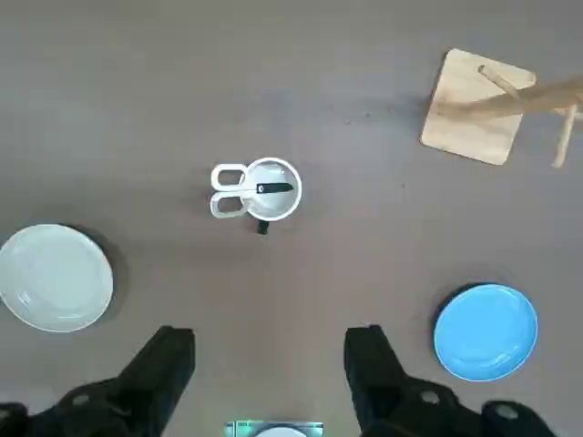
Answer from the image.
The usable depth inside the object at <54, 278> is 12 millimetres.
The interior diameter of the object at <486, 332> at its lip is 185 millimetres.
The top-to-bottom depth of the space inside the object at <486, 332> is 17 millimetres.
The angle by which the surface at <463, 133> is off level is 1°.
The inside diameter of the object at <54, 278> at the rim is 185 millimetres.
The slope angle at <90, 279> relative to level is 2°.
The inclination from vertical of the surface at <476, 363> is 73°.
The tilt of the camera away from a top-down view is 10°.
